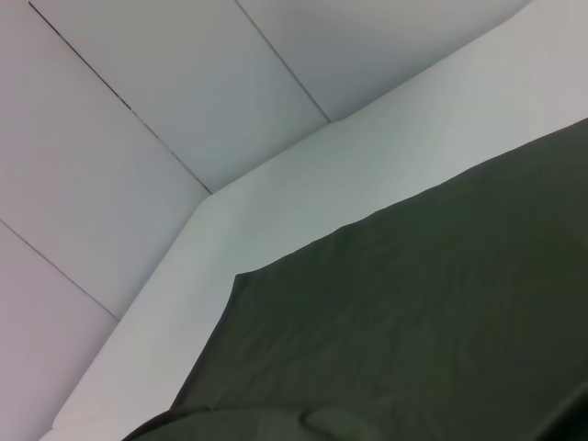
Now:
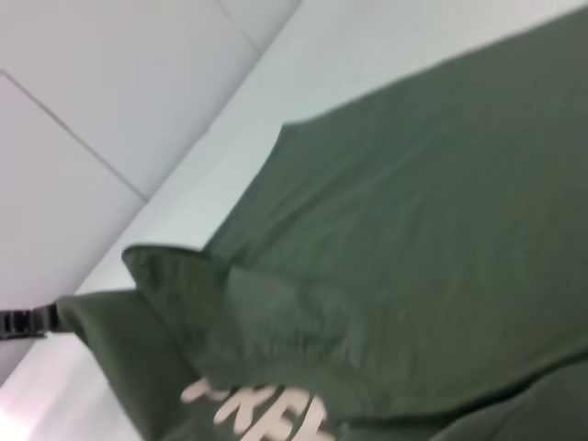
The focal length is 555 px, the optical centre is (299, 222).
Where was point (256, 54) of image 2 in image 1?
[113, 317]
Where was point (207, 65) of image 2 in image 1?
[52, 342]
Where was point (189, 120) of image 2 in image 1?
[30, 411]
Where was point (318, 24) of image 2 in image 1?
[176, 291]
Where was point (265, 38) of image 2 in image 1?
[122, 297]
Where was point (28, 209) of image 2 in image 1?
out of view
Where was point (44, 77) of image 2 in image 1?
out of view
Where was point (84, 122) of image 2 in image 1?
out of view
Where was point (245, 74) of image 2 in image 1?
[100, 342]
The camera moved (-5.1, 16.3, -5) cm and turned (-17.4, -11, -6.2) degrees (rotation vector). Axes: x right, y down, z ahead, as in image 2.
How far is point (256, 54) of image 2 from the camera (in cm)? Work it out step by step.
Same point in image 1: (113, 317)
Lens distortion: small
Without the rotation = (113, 317) rotated by (17.4, 11, 6.2) degrees = (227, 132)
Parallax in y = 132 − 54 = 78 px
Pixels from centre = 132 − 222 = -90 px
Depth = (focal length × move down − pixels from centre × move ahead) ÷ parallax = (555 × 16.3 − (-90) × (-5)) ÷ 78 = (9046.5 − 450) ÷ 78 = 8596.5 ÷ 78 = 110.2 cm
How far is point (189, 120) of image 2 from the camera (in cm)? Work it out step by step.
Same point in image 1: (30, 411)
Lens distortion: small
Without the rotation = (30, 411) rotated by (17.4, 11, 6.2) degrees = (153, 208)
Parallax in y = 208 − 120 = 88 px
Pixels from centre = 208 − 222 = -14 px
Depth = (focal length × move down − pixels from centre × move ahead) ÷ parallax = (555 × 16.3 − (-14) × (-5)) ÷ 88 = (9046.5 − 70) ÷ 88 = 8976.5 ÷ 88 = 102.0 cm
